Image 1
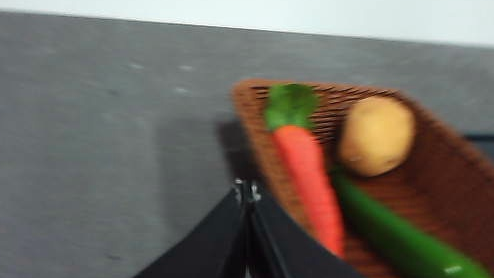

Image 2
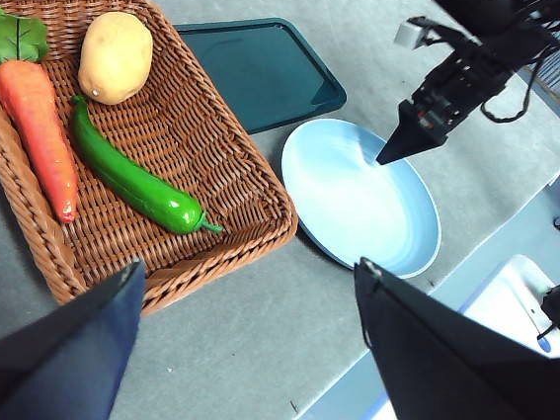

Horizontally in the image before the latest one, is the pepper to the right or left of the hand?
Right
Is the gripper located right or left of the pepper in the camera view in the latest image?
Right
